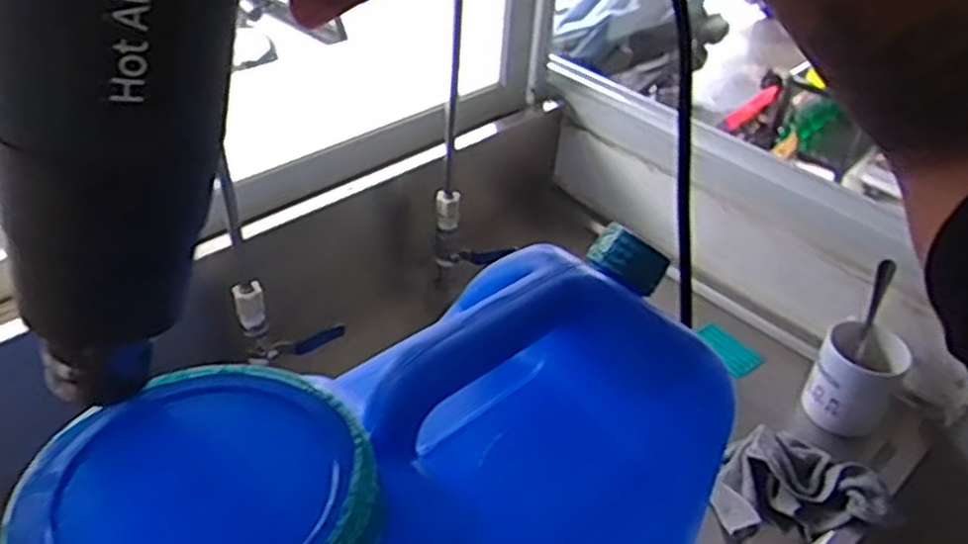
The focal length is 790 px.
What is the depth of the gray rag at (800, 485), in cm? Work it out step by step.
Edges: (710, 498), (889, 498)
True size: about 17.9 cm
Apparent size = 889 - 710 = 179 px
Depth = focal length * true size / apparent size = 790 * 17.9 / 179 = 79.0 cm
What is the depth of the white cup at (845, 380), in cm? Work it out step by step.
Edges: (879, 326), (827, 432)
True size: about 13.0 cm
Apparent size = sqrt((879 - 827)^2 + (432 - 326)^2) = 118 px
Depth = focal length * true size / apparent size = 790 * 13.0 / 118 = 87.0 cm
